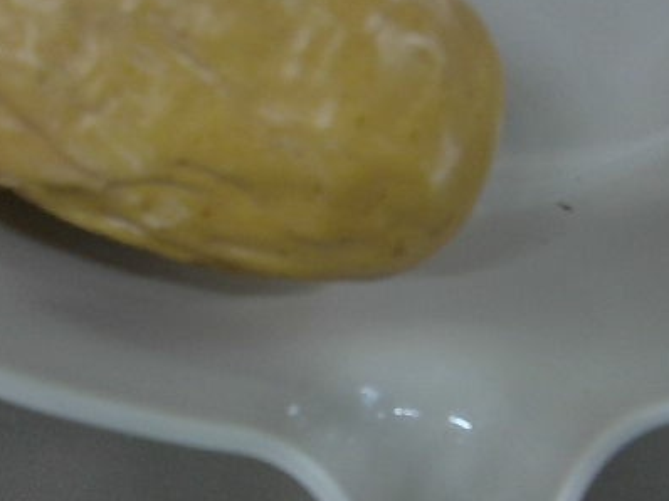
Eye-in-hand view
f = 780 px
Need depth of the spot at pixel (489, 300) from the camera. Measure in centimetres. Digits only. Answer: 11.7
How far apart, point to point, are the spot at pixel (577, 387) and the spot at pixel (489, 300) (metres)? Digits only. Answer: 0.019
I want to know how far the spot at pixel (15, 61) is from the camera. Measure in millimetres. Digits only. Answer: 83
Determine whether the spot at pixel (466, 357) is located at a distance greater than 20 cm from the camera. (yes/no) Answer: No
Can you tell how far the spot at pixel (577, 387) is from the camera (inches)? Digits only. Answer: 4.1
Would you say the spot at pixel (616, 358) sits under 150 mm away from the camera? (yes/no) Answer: Yes
